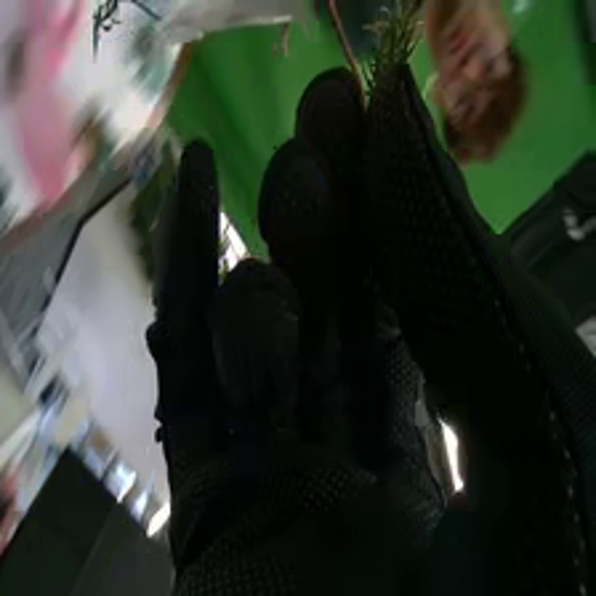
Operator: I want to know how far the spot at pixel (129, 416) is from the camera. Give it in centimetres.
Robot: About 306.2 cm.
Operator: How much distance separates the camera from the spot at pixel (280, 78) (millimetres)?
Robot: About 1327 mm.
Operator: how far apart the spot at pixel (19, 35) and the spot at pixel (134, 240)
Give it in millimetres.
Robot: About 2924 mm.
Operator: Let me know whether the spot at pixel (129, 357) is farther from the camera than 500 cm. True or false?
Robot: False.
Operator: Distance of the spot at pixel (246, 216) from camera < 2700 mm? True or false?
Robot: True.
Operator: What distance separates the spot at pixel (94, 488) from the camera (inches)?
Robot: About 31.3 in.
